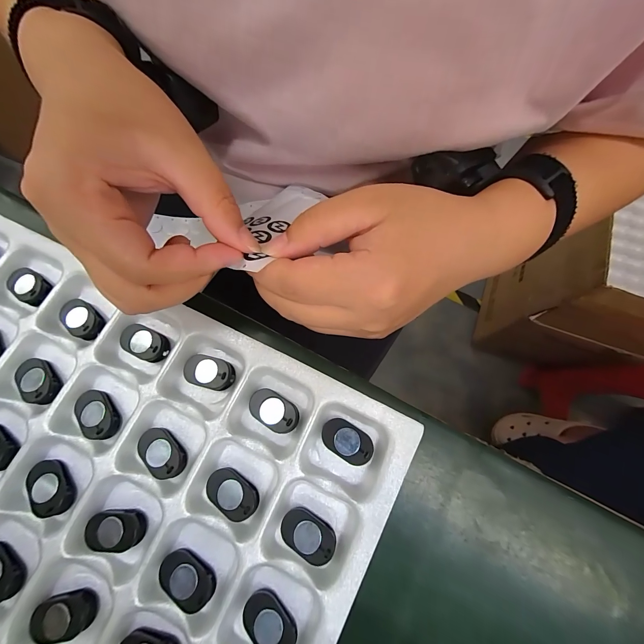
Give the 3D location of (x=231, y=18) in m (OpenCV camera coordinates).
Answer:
(-0.045, -0.149, 0.153)

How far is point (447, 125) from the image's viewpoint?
166mm

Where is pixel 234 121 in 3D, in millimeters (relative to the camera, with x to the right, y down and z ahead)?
(-56, -127, 197)

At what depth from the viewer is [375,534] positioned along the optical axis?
150 millimetres

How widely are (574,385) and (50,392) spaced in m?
0.904

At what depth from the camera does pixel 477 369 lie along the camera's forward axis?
933 millimetres

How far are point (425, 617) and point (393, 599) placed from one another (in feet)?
0.055

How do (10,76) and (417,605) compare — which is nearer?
(417,605)

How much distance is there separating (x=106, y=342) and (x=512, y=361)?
3.260ft

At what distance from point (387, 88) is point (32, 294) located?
23.6 centimetres

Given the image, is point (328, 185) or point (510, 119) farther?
point (328, 185)

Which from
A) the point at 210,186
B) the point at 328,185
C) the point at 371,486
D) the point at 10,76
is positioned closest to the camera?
the point at 210,186

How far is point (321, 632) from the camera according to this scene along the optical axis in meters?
0.141

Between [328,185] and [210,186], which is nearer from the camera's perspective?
[210,186]

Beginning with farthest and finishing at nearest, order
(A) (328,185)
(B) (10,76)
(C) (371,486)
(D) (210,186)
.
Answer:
1. (B) (10,76)
2. (A) (328,185)
3. (C) (371,486)
4. (D) (210,186)

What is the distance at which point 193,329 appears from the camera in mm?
181

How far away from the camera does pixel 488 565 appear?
0.513ft

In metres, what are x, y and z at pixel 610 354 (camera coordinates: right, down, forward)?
(0.616, 0.069, 0.661)

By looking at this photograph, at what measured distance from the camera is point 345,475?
0.551 feet

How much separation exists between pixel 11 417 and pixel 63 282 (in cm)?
8.6

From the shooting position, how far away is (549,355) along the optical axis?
852mm

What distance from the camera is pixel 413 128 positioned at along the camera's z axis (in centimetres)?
16.8
